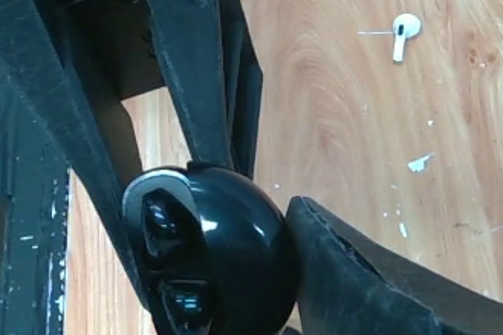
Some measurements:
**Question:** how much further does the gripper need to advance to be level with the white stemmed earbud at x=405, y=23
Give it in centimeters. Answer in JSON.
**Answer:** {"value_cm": 22.3}

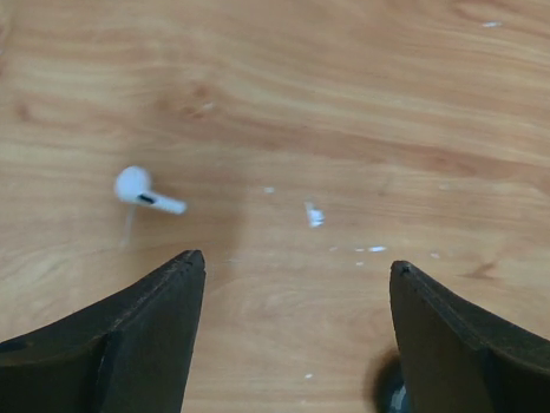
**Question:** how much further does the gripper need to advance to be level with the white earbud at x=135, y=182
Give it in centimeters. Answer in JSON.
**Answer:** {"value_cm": 5.9}

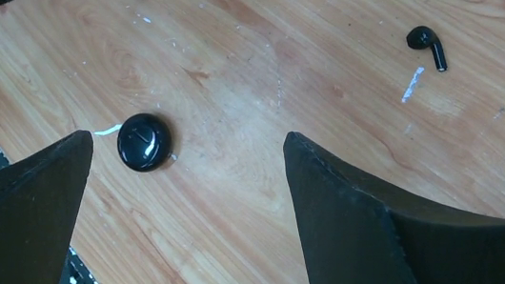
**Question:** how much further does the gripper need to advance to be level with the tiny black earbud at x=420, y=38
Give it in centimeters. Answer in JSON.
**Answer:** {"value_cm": 10.0}

